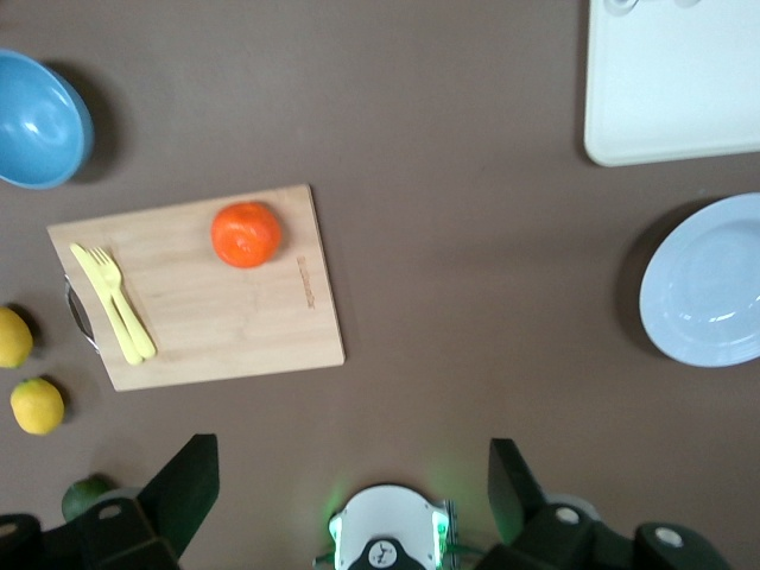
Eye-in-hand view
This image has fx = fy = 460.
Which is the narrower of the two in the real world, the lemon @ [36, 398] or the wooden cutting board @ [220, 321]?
the lemon
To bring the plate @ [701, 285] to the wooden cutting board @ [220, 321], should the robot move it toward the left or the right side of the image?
left
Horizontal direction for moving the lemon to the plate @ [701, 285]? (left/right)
right
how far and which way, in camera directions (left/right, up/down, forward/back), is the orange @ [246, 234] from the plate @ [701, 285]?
left by 54.7cm; up by 5.4cm; back by 7.9cm
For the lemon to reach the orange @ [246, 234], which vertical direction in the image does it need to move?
up
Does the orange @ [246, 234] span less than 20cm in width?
yep
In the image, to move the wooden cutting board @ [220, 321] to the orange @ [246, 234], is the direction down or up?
up
